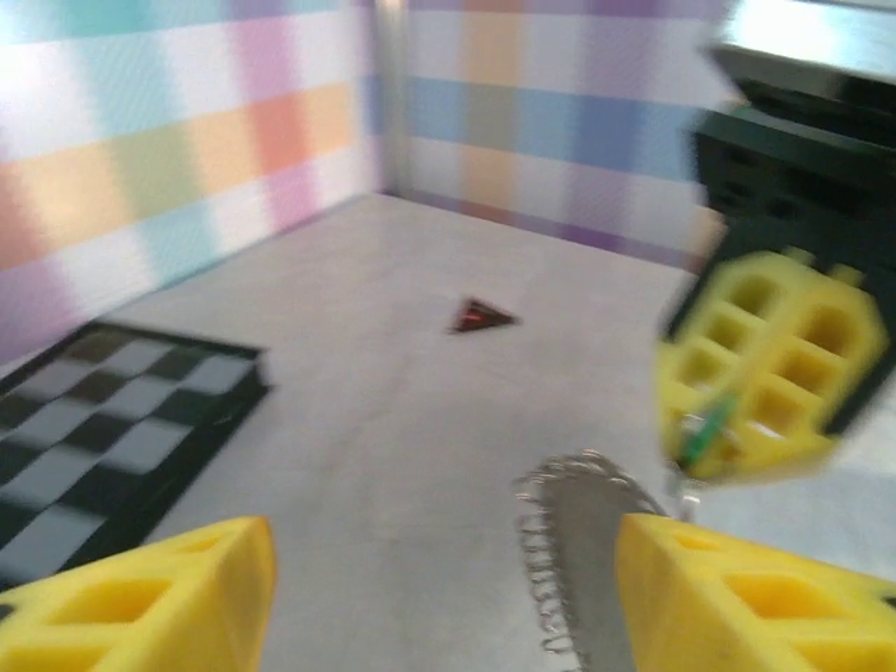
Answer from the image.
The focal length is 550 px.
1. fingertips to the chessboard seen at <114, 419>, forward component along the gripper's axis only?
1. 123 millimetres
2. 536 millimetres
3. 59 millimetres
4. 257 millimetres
4
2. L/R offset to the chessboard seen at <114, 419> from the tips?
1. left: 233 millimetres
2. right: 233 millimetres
1
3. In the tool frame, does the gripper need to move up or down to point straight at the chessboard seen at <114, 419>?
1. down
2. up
1
